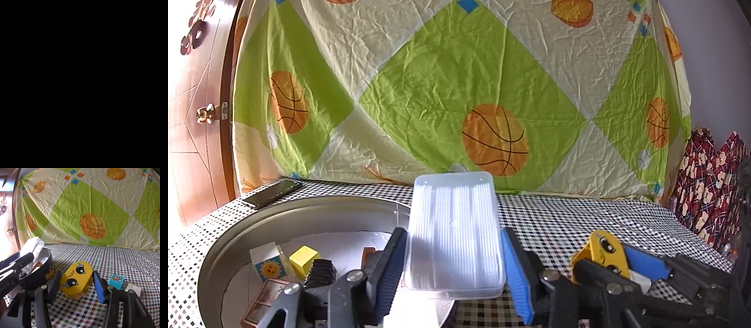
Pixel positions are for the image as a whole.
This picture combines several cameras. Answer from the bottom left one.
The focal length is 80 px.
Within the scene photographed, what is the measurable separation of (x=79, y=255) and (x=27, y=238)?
0.60 m

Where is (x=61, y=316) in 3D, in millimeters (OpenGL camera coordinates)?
(-38, -146, -109)

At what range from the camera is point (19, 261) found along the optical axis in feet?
0.29

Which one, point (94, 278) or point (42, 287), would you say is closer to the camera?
point (42, 287)

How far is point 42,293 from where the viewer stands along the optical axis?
0.189 feet

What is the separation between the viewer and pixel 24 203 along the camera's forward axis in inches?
18.20

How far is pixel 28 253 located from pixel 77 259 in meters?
0.24

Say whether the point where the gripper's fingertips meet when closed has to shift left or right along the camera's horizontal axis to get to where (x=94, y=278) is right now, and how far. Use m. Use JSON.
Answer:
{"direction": "right", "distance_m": 0.027}

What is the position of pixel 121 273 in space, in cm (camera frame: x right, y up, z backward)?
(15.1, -8.9, -23.1)

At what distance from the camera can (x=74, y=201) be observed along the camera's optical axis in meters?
0.39

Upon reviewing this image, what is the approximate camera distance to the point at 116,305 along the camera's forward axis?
0.143 feet

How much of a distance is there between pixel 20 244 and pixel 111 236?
908mm

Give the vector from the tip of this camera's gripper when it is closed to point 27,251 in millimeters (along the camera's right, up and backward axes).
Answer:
(-106, 38, -6)

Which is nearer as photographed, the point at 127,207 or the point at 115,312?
the point at 115,312

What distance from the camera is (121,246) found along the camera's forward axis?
0.43 meters

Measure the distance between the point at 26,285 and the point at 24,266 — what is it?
0.267 feet

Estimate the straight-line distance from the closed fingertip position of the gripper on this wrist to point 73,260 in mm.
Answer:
214

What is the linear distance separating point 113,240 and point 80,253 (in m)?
0.21

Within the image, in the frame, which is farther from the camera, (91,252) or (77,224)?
(77,224)

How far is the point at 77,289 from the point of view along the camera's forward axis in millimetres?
87

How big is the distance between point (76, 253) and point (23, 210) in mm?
633

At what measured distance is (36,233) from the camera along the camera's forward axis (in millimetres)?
554

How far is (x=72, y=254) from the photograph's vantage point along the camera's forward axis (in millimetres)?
391

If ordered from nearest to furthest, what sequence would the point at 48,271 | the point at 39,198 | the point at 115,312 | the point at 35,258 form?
the point at 115,312 → the point at 35,258 → the point at 48,271 → the point at 39,198

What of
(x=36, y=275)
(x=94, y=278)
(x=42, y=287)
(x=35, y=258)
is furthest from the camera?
(x=36, y=275)

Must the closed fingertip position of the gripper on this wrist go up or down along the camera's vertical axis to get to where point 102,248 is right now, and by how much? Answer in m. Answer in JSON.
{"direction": "up", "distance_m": 0.046}

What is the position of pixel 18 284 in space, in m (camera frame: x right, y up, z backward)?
(-0.075, -0.042, -0.060)
